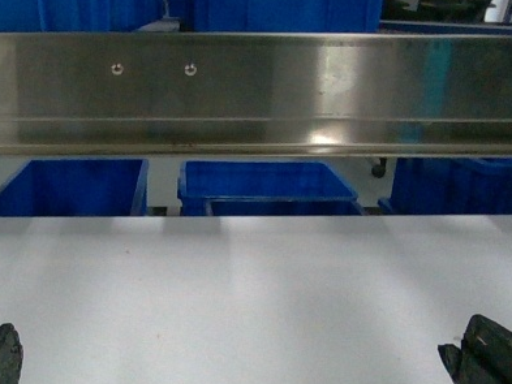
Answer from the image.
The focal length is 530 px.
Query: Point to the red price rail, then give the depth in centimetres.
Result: I can't spot any red price rail.
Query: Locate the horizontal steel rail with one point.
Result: (184,89)
